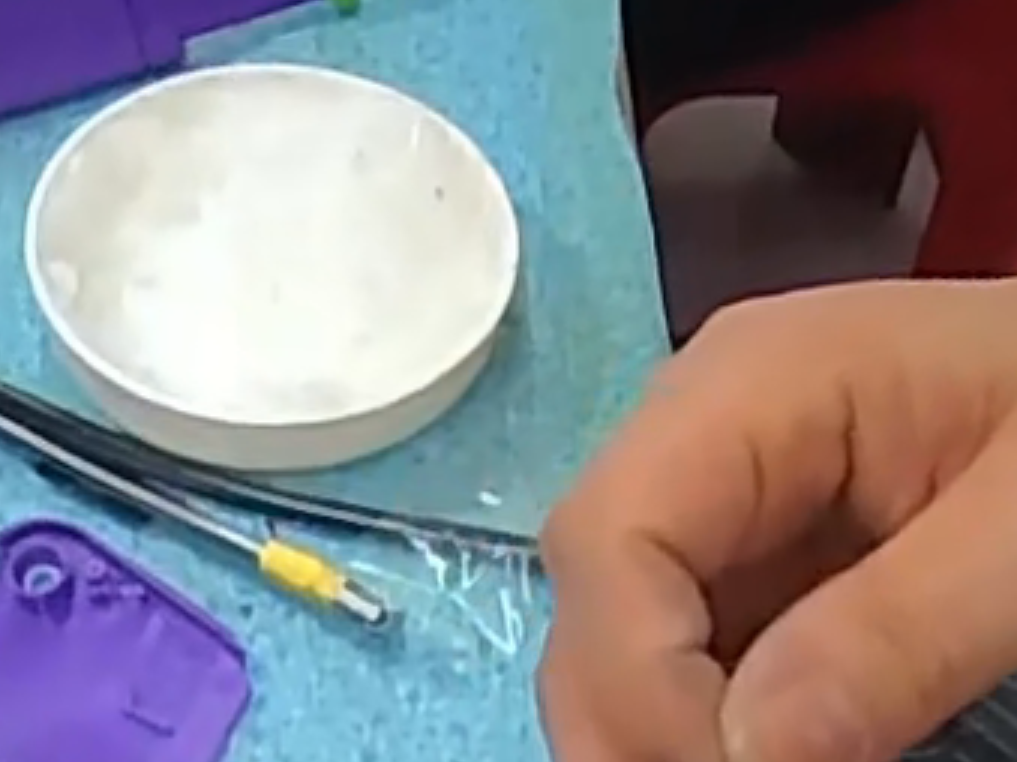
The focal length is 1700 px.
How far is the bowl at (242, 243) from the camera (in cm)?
38.7
